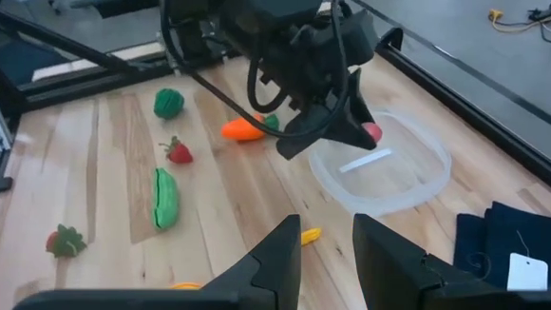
If this image is rotated 90 degrees counterclockwise, would the red strawberry at (178, 152) end up above or below the gripper?
Answer:
Below
Viewed in portrait after a clockwise quarter-turn, does the red strawberry at (178, 152) lie toward the bottom or top?
Answer:
Top
